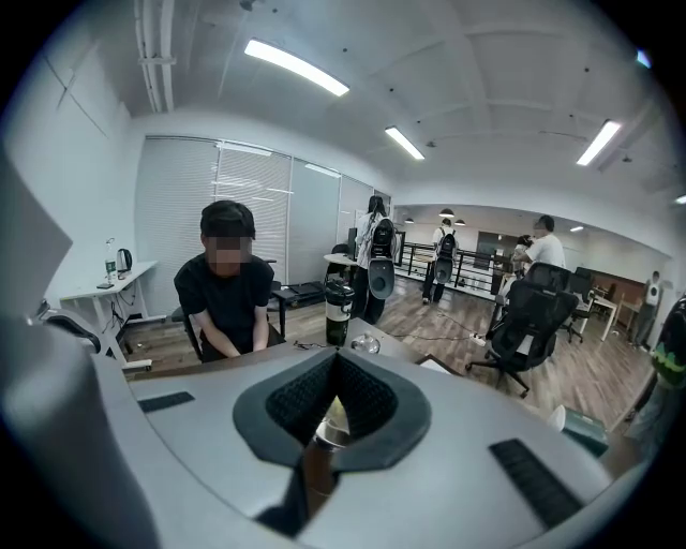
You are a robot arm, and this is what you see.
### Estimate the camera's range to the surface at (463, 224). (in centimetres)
I'd say 354.7 centimetres.

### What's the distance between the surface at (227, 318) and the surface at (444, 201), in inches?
~176.5 inches

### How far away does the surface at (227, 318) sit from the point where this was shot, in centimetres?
Looks like 67.2 centimetres.

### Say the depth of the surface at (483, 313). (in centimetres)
It's roughly 233.9 centimetres from the lens.

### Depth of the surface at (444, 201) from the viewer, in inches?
Estimated at 132.4 inches.

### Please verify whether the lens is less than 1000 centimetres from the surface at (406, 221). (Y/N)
Y.

